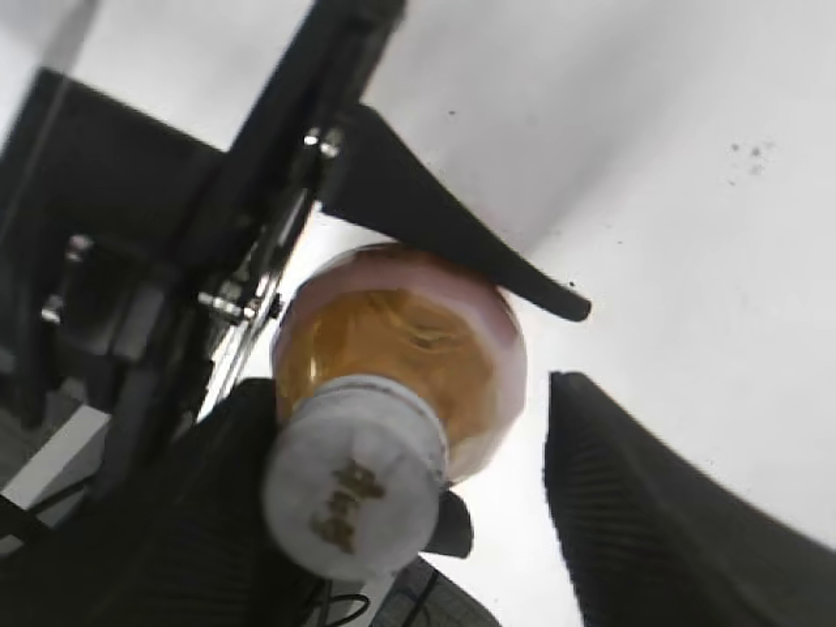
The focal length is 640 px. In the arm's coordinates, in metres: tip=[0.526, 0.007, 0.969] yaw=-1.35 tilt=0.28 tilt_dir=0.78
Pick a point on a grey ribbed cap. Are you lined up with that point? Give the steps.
Grey ribbed cap: at (350, 477)
Spot straight below the gripper: (414, 423)
Error right in the picture ≈ -0.007 m
Error up in the picture ≈ 0.003 m
Picture right, in the arm's axes = (cos(yaw), sin(yaw)) = (cos(-1.35), sin(-1.35)) = (0.219, -0.976)
Picture up, in the arm's axes = (-sin(yaw), cos(yaw)) = (0.976, 0.219)
Move = error right * picture right + error up * picture up = -0.007 * (0.219, -0.976) + 0.003 * (0.976, 0.219) = (0.001, 0.007) m
New position = tip + move = (0.526, 0.007) + (0.001, 0.007) = (0.527, 0.014) m
Length of the move = sqrt(0.001^2 + 0.007^2) = 0.007 m
Lined up (within 0.02 m)? 0.007 < 0.02, so yes
